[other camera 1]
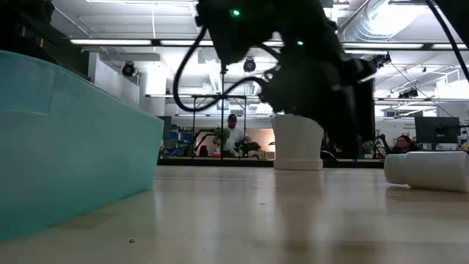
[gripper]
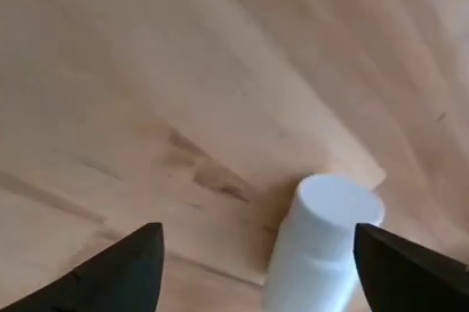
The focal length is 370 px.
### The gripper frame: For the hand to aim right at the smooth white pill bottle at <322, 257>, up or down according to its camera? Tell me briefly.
Should be down.

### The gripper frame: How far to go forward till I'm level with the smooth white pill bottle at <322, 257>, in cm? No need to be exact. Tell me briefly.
Close to 3cm.

